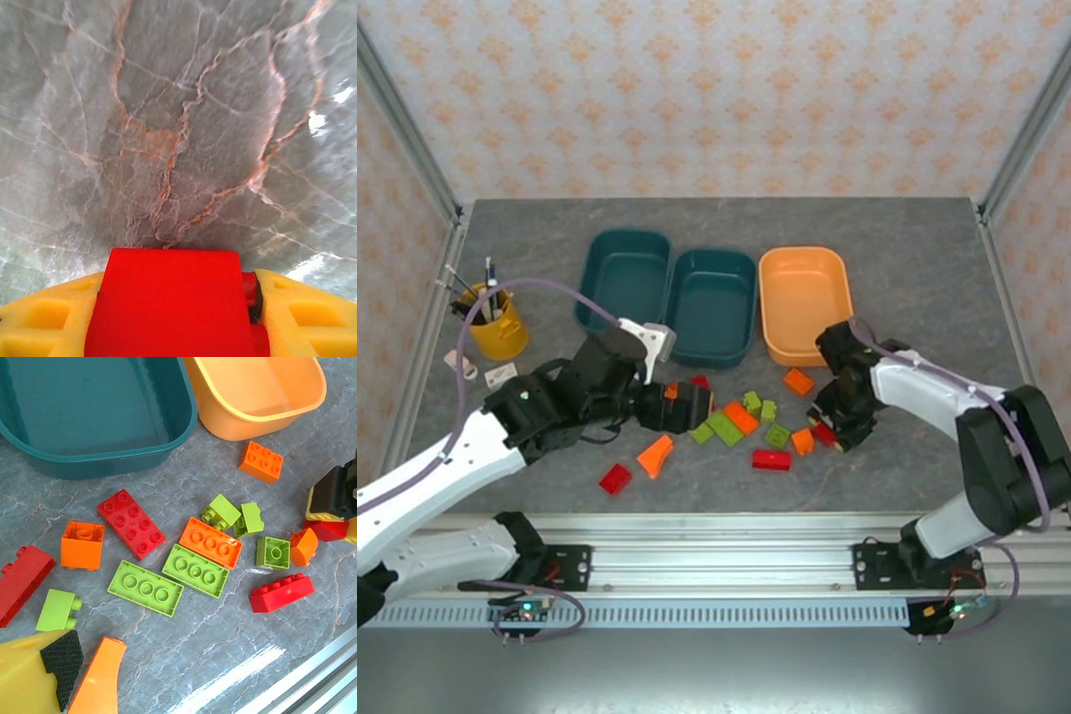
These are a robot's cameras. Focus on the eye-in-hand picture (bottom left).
What lateral offset separates the orange wedge @ <96, 680> from the gripper's fingertips? Use inches. Roughly is fine. Write numbers in words.
Four inches left
What's the end-effector-frame vertical offset between the gripper's line and the orange wedge @ <96, 680>? Use inches. Roughly is fine. Write numbers in words.
Five inches down
If the jaws kept going straight ahead, would they pass within 2 inches of the red brick @ <282, 592>? (yes/no)
No
Is the red brick @ <282, 592> beyond where the jaws end up after a 10 inches advance along their pointing direction? (yes/no)
No
